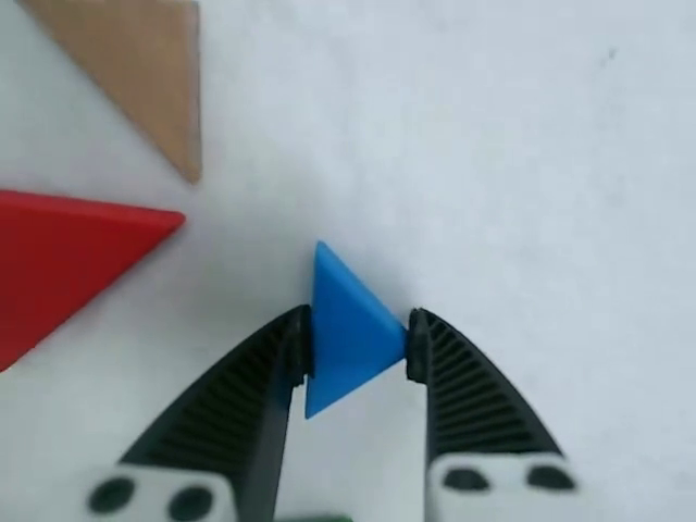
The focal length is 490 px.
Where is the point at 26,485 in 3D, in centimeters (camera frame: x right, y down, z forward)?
(-10.8, 7.3, 15.8)

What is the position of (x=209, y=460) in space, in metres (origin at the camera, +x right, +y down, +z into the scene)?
(-0.025, 0.033, 0.082)

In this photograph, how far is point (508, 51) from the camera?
9.2 centimetres

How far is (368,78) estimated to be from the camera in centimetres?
9.6

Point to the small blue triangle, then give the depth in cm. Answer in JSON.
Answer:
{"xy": [346, 340], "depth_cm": 11.7}

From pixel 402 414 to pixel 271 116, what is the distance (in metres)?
0.084

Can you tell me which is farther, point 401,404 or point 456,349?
point 401,404

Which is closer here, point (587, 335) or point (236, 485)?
point (236, 485)

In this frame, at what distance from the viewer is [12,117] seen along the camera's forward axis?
4.10 inches

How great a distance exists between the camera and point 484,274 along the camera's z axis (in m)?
0.113

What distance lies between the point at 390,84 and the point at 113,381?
0.107 meters

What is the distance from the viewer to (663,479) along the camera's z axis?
137 millimetres

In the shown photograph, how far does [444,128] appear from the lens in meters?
0.099

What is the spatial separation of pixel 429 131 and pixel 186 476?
0.076 meters

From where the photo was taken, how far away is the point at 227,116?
101 mm

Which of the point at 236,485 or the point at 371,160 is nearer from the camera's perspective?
the point at 236,485

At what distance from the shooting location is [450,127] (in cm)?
9.9

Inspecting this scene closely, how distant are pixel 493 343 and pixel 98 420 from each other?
0.113m
